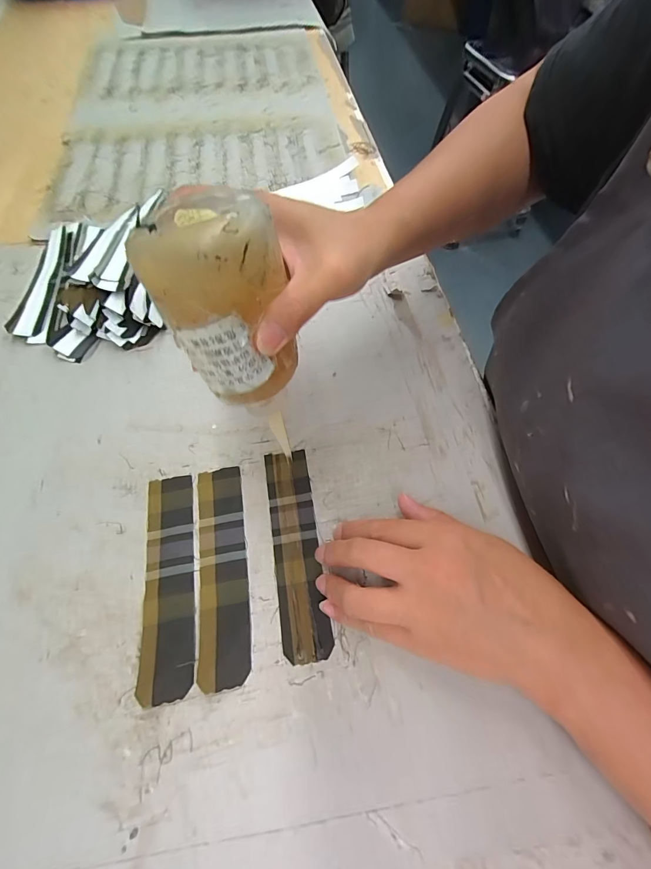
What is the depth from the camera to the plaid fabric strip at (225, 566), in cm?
25.8
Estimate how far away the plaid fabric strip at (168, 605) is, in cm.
25.3
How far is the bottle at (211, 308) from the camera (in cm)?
20.0
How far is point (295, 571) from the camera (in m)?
0.26
